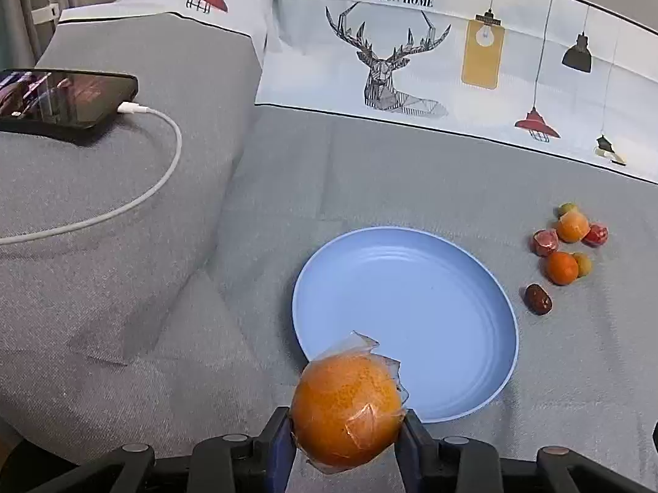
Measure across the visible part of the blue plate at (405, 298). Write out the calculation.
Physical span: about 20.4 cm
Opposite edges: (306, 261), (512, 372)
Apparent span = sqrt((512 - 306)^2 + (372 - 261)^2) = 234 px
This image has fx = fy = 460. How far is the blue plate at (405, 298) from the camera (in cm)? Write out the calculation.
Depth = focal length * physical span / apparent span = 460 * 20.4 / 234 = 40.1 cm
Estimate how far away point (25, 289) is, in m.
0.209
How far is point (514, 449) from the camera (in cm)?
35.1
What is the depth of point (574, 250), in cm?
50.7
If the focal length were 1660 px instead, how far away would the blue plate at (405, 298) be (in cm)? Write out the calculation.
Depth = focal length * physical span / apparent span = 1660 * 20.4 / 234 = 144.7 cm
